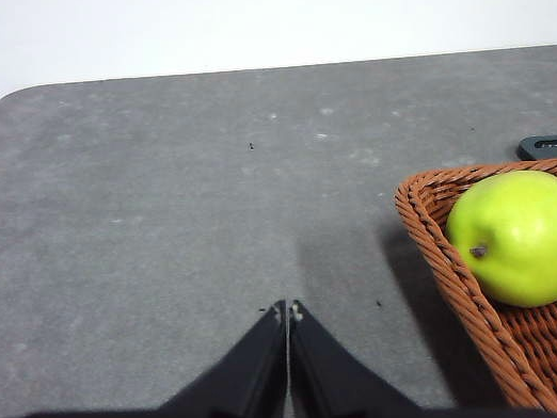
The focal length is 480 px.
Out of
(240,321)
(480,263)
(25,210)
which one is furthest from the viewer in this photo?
(25,210)

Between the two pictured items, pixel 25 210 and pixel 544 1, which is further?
pixel 544 1

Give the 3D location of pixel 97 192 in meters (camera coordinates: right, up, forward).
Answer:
(-0.160, 0.015, 0.435)

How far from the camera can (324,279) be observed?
1.045ft

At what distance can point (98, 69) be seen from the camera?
70.4 centimetres

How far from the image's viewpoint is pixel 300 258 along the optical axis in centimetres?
34.0

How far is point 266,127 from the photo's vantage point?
542mm

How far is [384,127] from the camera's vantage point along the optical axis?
20.73 inches

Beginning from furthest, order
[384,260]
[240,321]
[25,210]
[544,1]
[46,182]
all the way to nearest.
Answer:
[544,1] → [46,182] → [25,210] → [384,260] → [240,321]

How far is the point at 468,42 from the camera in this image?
72.9 centimetres

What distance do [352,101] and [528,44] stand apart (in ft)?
1.135

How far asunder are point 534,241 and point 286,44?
1.806 ft

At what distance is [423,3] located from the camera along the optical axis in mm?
693

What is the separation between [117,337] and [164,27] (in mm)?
516

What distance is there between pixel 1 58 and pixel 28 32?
56 mm

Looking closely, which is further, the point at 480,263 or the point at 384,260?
the point at 384,260

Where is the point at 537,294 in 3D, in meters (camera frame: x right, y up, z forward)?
(0.129, -0.043, 0.239)

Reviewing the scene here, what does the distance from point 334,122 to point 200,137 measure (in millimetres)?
150

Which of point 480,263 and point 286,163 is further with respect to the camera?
point 286,163

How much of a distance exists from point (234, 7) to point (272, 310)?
63.3 cm

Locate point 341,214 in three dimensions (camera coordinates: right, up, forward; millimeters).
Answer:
(51, -5, 385)

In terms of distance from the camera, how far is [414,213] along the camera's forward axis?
0.268 meters

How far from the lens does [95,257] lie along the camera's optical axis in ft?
1.160
